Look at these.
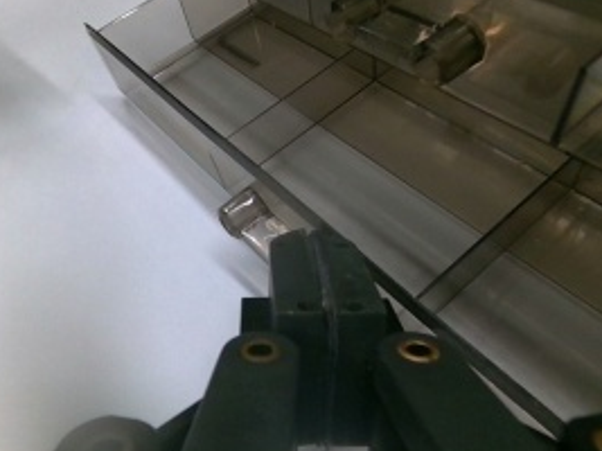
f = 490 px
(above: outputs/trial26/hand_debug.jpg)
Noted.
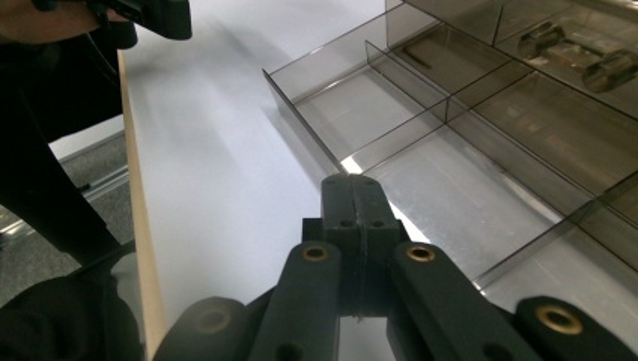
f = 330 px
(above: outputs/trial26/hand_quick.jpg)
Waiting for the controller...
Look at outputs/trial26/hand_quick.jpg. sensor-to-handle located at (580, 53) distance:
11.2 centimeters
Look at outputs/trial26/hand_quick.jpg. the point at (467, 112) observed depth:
17.4 centimeters
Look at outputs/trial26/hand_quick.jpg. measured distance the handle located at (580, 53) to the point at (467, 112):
6.3 centimeters
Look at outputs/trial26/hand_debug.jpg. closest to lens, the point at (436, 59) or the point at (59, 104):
the point at (436, 59)
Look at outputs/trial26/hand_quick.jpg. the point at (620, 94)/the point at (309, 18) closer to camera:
the point at (620, 94)
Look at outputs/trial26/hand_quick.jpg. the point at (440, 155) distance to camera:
16.3 centimeters
